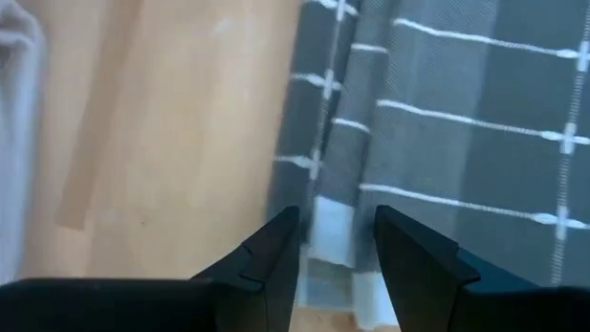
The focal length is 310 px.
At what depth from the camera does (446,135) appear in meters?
0.122

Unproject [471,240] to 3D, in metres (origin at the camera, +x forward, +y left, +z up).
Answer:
(0.118, -0.069, -0.029)

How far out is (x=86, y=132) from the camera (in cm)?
13.7

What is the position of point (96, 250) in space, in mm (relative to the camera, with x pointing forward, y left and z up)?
(133, 85, -36)

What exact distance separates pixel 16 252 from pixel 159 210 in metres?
0.063

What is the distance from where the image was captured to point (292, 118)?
127mm

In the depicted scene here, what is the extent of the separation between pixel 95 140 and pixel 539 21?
19.3 cm

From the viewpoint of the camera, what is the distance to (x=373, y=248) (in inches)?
4.57

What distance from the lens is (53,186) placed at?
0.448ft

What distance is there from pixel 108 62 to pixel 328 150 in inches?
4.17

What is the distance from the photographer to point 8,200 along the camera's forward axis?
12.8cm

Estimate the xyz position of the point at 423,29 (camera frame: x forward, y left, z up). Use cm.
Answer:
(12.3, -5.2, 5.5)

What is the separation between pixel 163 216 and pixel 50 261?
5.4cm

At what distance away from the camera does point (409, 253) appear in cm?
7.5

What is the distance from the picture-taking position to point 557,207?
116mm

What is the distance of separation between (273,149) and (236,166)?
17 millimetres

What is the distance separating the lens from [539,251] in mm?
116

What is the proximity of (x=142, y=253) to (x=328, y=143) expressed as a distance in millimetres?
90
